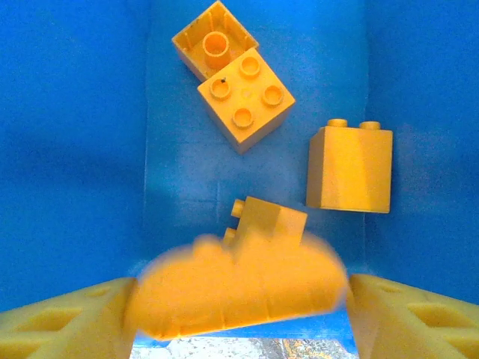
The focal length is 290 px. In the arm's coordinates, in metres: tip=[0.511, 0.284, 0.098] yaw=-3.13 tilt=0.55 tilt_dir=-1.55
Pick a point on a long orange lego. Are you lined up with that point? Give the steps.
Long orange lego: pixel (239, 292)
Going straight down, the gripper lands at: (243, 290)
Offset right in the image ≈ -0.001 m
Offset up in the image ≈ 0.004 m
Image right, in the arm's axes = (cos(yaw), sin(yaw)) = (cos(-3.13), sin(-3.13)) = (-1.000, -0.012)
Image up, in the arm's axes = (-sin(yaw), cos(yaw)) = (0.012, -1.000)
Move = offset right × image right + offset up × image up = -0.001 × (-1.000, -0.012) + 0.004 × (0.012, -1.000) = (0.001, -0.004) m
Target = tip + move = (0.511, 0.284) + (0.001, -0.004) = (0.512, 0.280) m
Length of the move = √(0.001² + (-0.004)²) = 0.004 m
Lined up (within 0.02 m)? 0.004 < 0.02, so yes
